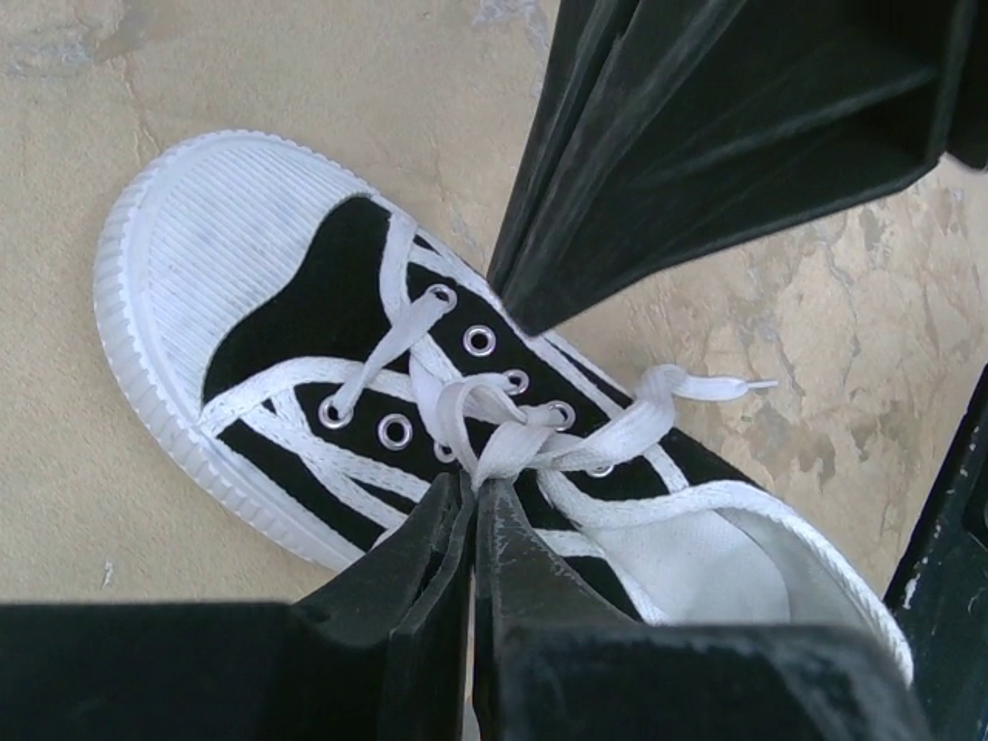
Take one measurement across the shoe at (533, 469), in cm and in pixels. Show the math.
True span ≈ 22.4 cm
Edges: (99, 249), (910, 660)
Span in pixels = √((910 - 99)² + (660 - 249)²) = 909 px
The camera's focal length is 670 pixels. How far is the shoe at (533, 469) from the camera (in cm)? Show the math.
Distance from the camera = focal length × true span / span in pixels = 670 × 22.4 / 909 = 16.5 cm
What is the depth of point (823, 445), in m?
0.28
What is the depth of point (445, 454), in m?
0.17
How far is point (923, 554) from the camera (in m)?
0.29
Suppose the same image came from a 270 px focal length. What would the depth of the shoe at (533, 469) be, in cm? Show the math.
Distance from the camera = focal length × true span / span in pixels = 270 × 22.4 / 909 = 6.7 cm
